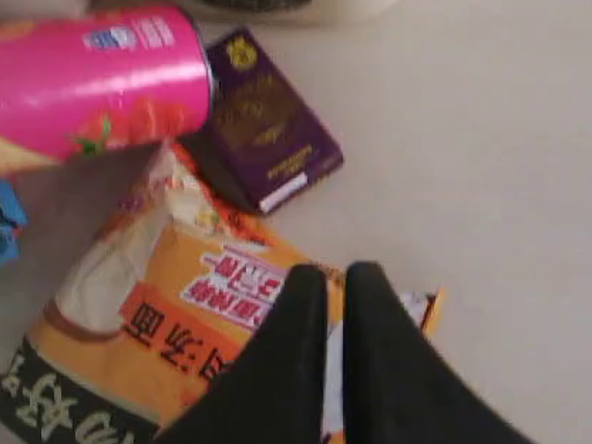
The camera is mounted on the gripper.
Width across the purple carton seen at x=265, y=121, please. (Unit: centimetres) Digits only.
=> 5.0
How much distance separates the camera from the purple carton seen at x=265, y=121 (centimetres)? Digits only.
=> 34.5
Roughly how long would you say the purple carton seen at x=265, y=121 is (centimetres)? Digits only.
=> 8.7
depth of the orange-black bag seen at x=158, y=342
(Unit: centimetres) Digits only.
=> 29.8
